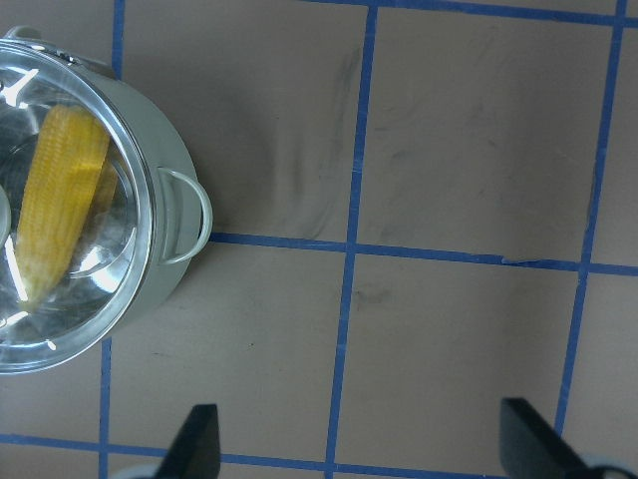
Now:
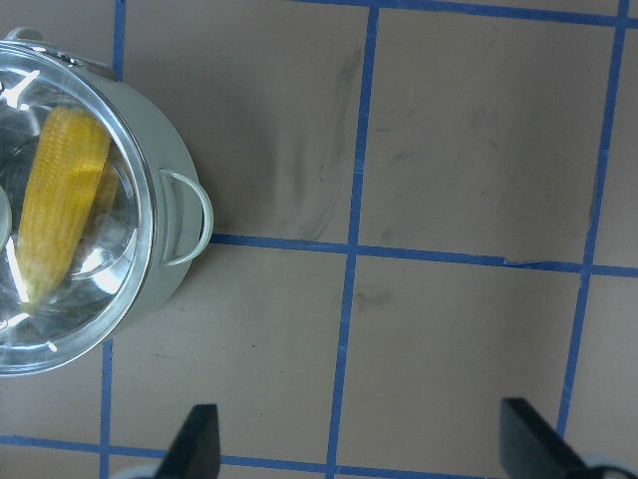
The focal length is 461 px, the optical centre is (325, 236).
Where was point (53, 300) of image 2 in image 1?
[52, 299]
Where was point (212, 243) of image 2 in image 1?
[211, 242]
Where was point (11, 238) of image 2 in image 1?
[10, 236]
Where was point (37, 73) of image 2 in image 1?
[36, 71]
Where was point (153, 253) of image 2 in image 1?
[152, 252]
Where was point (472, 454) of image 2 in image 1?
[470, 452]
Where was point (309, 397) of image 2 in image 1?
[308, 396]
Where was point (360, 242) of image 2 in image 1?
[359, 241]
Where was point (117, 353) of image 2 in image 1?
[116, 352]
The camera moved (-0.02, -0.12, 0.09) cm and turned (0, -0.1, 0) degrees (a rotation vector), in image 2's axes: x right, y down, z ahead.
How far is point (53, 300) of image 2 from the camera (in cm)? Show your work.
Same point in image 1: (52, 299)
Lens distortion: small
Corrected for the turn = (52, 299) rotated by (0, 0.1, 0) degrees = (53, 299)
Shift in y = 299 − 300 = -1 px, too small to triangulate
Depth ≈ 40.1 cm
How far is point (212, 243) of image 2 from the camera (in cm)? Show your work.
Same point in image 1: (211, 242)
Lens distortion: small
Corrected for the turn = (211, 242) rotated by (0, 0.1, 0) degrees = (212, 242)
Shift in y = 242 − 243 = -1 px, too small to triangulate
Depth ≈ 46.6 cm
